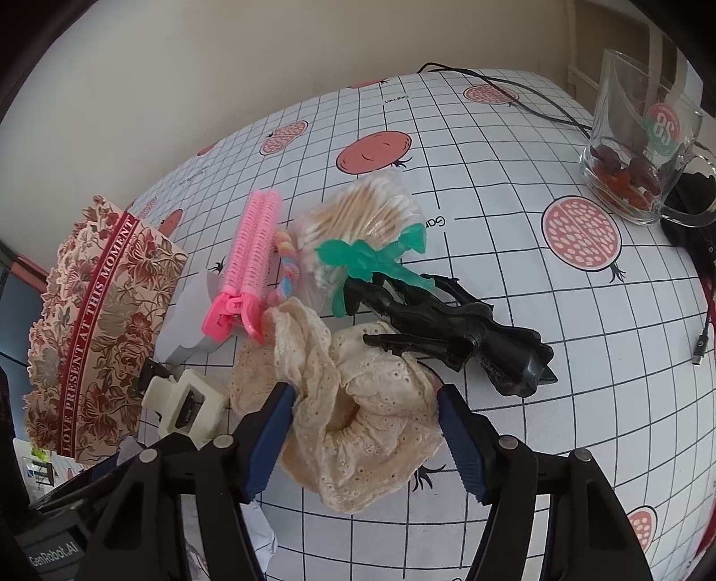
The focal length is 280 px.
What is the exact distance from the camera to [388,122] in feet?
0.766

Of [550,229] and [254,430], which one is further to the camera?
[550,229]

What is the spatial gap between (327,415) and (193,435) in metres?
0.095

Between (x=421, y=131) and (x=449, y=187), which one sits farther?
(x=421, y=131)

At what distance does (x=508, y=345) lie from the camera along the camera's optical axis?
0.102 meters

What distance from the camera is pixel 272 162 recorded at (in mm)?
262

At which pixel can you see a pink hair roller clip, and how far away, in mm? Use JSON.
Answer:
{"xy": [246, 264], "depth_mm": 145}

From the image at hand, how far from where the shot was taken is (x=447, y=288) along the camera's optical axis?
0.137 m

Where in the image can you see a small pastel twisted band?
[287, 268]

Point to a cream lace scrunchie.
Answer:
(358, 420)

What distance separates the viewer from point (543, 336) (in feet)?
0.404

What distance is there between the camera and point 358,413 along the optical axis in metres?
0.114

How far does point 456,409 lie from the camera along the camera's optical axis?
9.0 centimetres

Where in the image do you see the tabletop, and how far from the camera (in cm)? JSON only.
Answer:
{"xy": [582, 358], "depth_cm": 11.1}

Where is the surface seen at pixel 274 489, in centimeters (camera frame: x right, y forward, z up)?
(-5.3, 13.1, -10.6)

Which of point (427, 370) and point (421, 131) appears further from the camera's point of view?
point (421, 131)

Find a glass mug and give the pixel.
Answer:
(640, 148)

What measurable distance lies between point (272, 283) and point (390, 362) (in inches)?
4.28

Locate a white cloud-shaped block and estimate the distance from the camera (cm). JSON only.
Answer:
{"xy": [188, 326], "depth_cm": 17.0}

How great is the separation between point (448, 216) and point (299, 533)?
220 mm

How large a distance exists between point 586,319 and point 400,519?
14.7 cm

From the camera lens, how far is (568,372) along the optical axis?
0.366 feet

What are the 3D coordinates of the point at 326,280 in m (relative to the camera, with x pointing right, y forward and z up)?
(-0.019, 0.141, 0.016)
